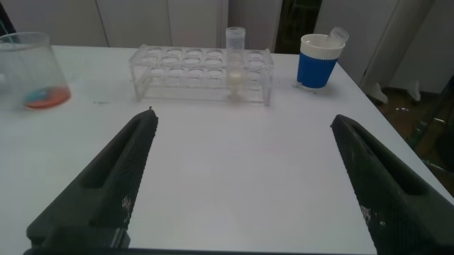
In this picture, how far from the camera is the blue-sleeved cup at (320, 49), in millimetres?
Depth: 396 millimetres.

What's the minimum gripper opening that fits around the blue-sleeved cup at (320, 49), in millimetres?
The blue-sleeved cup at (320, 49): about 63 millimetres.

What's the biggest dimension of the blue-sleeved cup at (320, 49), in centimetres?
Roughly 10.2 centimetres at its longest.

